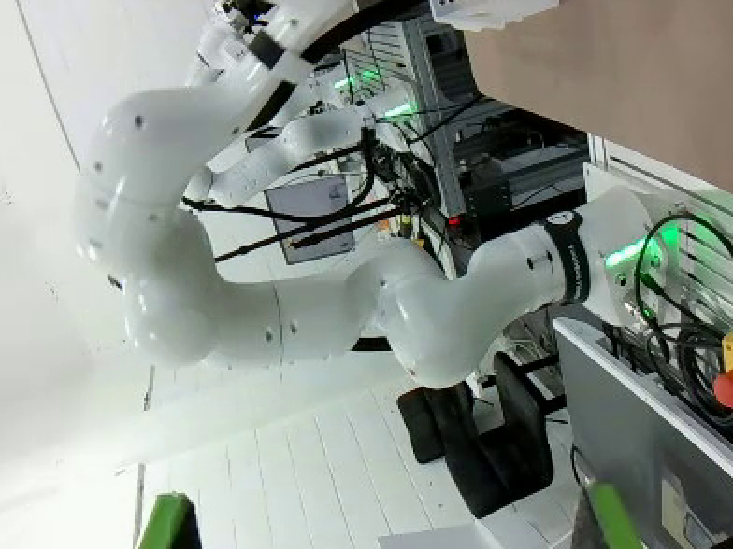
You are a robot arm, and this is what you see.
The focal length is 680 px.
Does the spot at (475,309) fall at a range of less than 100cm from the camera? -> yes
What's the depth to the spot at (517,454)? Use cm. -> 235.4cm from the camera.
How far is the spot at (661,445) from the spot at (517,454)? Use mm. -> 1508mm or so.
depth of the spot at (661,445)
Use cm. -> I'd estimate 90.6cm.
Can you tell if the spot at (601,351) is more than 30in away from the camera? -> yes
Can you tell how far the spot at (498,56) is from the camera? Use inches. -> The camera is 34.1in from the spot at (498,56).
